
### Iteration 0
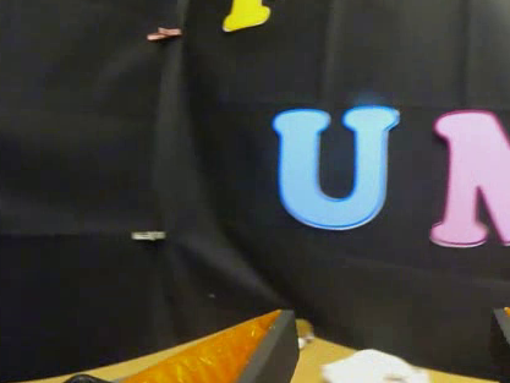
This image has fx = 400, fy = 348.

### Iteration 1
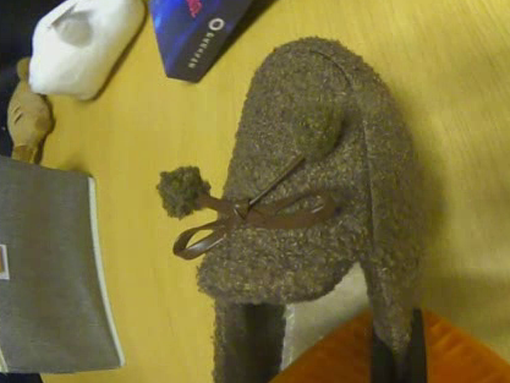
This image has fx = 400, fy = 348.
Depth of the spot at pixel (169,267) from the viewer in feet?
1.3 feet
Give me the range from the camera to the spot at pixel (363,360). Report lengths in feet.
0.4 feet
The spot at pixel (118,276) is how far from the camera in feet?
1.5 feet
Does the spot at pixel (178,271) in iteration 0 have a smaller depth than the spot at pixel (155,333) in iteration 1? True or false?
false
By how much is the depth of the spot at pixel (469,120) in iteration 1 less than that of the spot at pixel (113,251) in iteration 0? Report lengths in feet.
3.5 feet
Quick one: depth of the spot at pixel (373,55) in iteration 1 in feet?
0.9 feet
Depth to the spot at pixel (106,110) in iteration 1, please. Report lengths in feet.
1.7 feet
